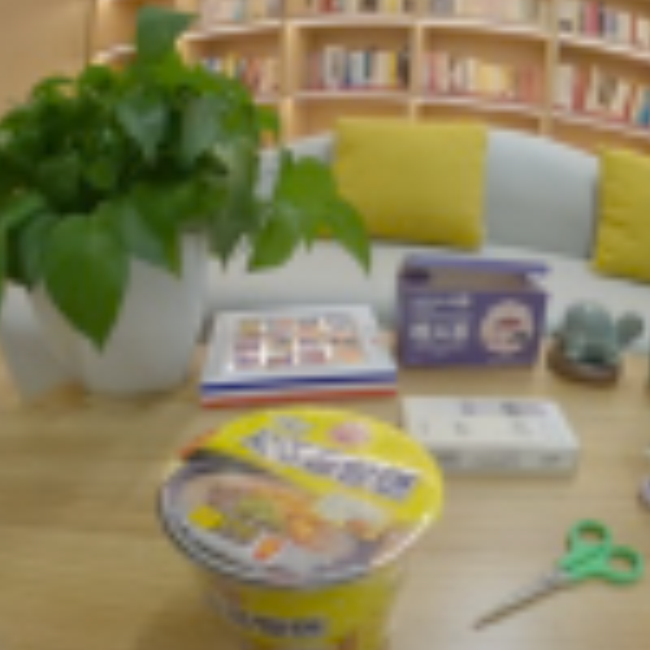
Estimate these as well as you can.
From where the camera sits, does the spot at pixel 113,627 lie nearer than the spot at pixel 601,289?
Options: No | Yes
Yes
Which has the larger distance to the camera, the spot at pixel 81,302 or the spot at pixel 373,35?
Options: the spot at pixel 373,35 | the spot at pixel 81,302
the spot at pixel 373,35
How far away from the viewer does the spot at pixel 581,126 sit?
Options: 103cm | 229cm | 341cm | 154cm
229cm
From the camera, how far is the spot at pixel 607,380?
Options: 115cm | 232cm | 57cm
57cm
How far does the camera sit from the spot at pixel 100,412?
Options: 78cm | 54cm | 112cm
54cm
Let me check the distance from the spot at pixel 81,302 to the spot at pixel 373,35.
Options: 250cm | 453cm
250cm
How far apart, point to point, are the spot at pixel 581,126 and the spot at pixel 601,289?
Options: 152cm | 37cm | 75cm
152cm
